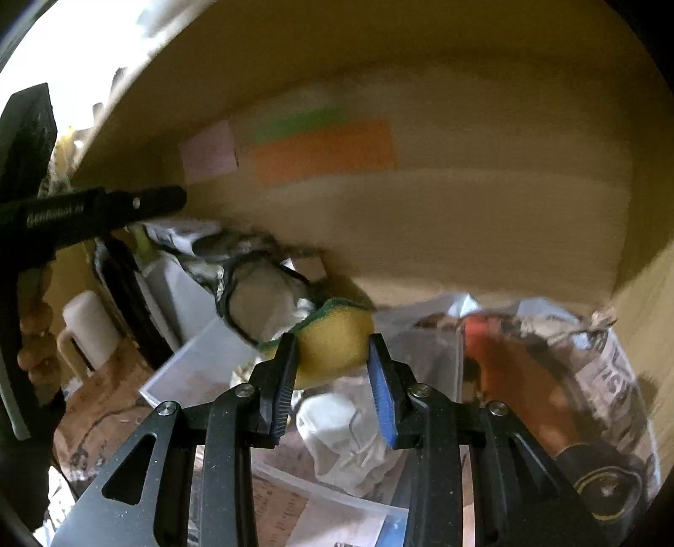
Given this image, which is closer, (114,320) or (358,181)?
(358,181)

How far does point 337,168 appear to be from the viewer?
297 millimetres

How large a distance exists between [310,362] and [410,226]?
231 millimetres

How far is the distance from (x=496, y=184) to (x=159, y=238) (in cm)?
43.4

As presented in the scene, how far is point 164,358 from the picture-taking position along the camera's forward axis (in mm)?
326

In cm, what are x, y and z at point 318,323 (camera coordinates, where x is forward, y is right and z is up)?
(12.2, -0.6, -2.1)

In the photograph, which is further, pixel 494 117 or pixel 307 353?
pixel 494 117

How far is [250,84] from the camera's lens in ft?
0.690

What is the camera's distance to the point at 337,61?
0.188 m

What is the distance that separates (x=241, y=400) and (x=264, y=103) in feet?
1.162

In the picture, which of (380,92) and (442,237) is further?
(442,237)

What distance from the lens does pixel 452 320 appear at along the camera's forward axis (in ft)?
1.039

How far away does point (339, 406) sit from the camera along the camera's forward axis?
0.191 meters

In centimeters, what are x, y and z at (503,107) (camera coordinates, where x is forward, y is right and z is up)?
(17.7, 17.6, 17.4)

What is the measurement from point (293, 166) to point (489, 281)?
291 millimetres

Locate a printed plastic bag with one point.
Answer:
[590,391]

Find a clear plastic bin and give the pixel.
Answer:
(198, 370)

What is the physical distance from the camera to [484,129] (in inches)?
7.93

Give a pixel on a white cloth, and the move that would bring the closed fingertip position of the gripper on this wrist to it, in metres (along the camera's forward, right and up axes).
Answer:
[346,437], offset (0.041, 0.010, -0.083)

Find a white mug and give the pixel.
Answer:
[88, 332]

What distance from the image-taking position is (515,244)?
0.798 ft
